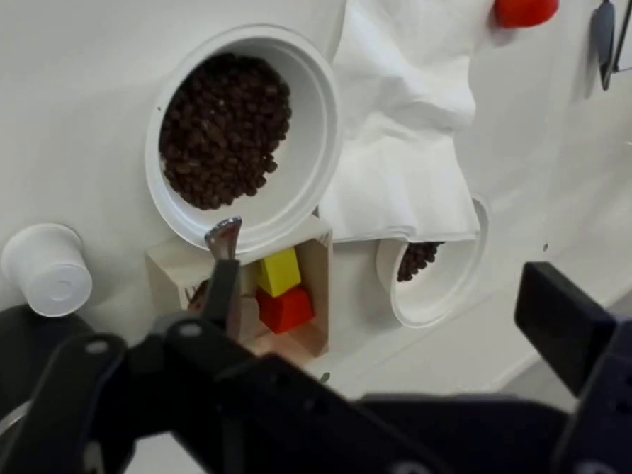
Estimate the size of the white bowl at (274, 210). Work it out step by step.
Real size ≈ 15.0 cm
Edge pixels: (243, 27), (243, 251)
Size in pixels = 251 − 27 = 224 px
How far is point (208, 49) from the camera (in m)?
0.302
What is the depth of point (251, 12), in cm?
36.6
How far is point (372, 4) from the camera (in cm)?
41.4
